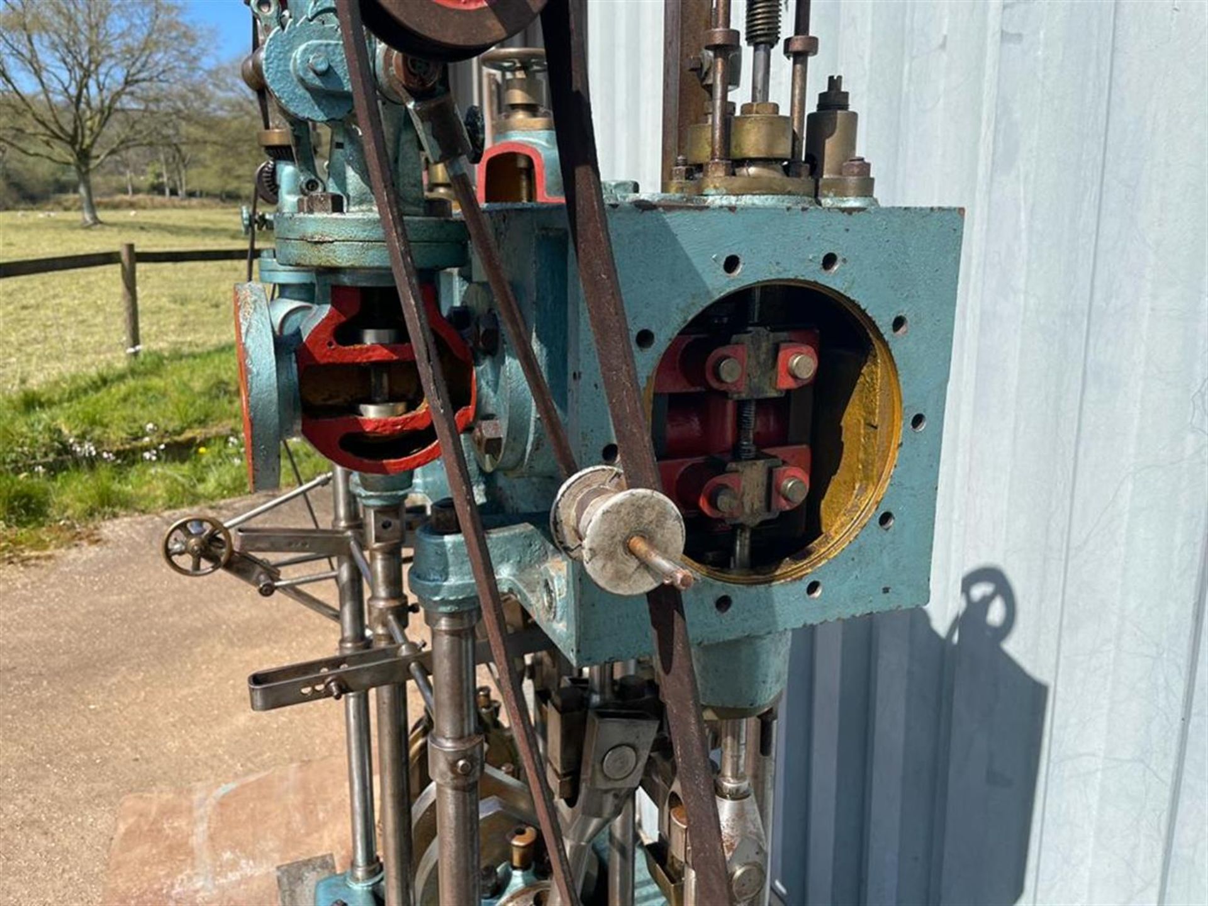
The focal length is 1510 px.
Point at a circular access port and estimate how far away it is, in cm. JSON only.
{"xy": [776, 430], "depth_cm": 124.4}
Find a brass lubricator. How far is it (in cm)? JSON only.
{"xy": [836, 146], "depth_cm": 119.1}
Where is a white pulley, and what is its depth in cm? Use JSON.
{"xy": [620, 531], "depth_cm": 97.1}
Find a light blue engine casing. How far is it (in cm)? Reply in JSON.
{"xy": [661, 307], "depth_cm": 108.8}
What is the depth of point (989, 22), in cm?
148.6
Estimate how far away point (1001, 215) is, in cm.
150.1
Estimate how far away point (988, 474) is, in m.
1.56
